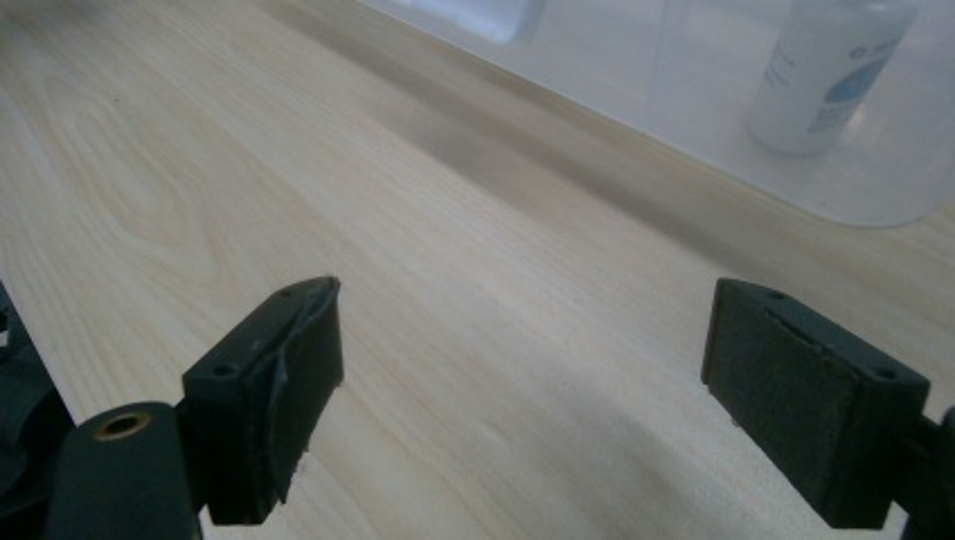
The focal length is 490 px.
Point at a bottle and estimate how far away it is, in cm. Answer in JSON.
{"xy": [827, 68], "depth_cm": 14.1}
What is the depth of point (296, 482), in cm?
14.3
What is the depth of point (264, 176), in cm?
21.0
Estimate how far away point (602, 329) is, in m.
0.152
